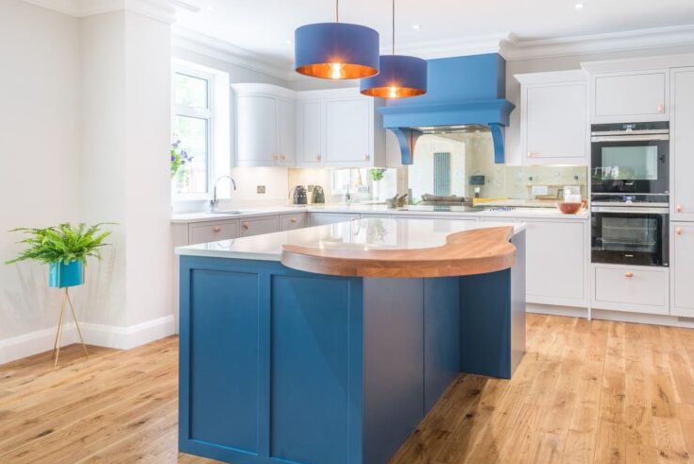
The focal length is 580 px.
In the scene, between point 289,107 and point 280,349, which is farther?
point 289,107

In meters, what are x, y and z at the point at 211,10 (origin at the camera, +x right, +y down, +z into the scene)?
(-1.08, -1.78, 4.67)

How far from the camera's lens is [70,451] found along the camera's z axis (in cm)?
261

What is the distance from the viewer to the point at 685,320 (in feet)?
15.7

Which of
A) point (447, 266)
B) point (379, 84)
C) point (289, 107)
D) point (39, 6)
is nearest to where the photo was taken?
point (447, 266)

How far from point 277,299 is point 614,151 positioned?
3666 mm

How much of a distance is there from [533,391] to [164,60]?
3504mm

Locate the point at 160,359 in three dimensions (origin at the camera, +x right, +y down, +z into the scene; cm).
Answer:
(-124, 85, 395)

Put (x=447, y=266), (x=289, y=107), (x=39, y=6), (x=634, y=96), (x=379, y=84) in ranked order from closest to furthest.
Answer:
(x=447, y=266) → (x=379, y=84) → (x=39, y=6) → (x=634, y=96) → (x=289, y=107)

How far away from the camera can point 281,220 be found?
5752 millimetres

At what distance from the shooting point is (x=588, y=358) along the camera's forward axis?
3908mm

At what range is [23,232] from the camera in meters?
4.03

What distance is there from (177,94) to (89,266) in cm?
199

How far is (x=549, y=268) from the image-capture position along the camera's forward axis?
5.13 meters

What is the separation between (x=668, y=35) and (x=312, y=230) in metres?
4.04

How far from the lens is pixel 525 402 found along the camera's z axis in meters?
3.15

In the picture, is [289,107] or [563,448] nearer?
[563,448]

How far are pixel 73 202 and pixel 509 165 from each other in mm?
3998

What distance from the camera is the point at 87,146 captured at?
14.2 ft

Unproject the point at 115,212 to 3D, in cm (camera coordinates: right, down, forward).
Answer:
(-165, -14, 421)

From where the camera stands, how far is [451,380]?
3481 millimetres

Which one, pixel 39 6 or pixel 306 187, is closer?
pixel 39 6

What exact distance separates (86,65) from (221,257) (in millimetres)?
2679
